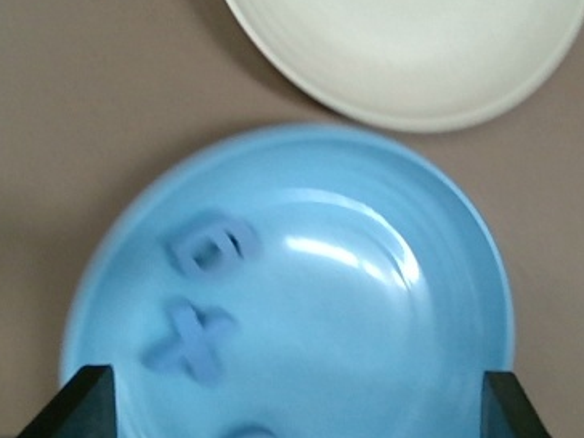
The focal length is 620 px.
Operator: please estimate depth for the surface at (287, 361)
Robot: About 29.1 cm.
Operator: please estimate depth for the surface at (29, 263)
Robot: About 26.0 cm.
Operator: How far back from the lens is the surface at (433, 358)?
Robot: About 30.8 cm.
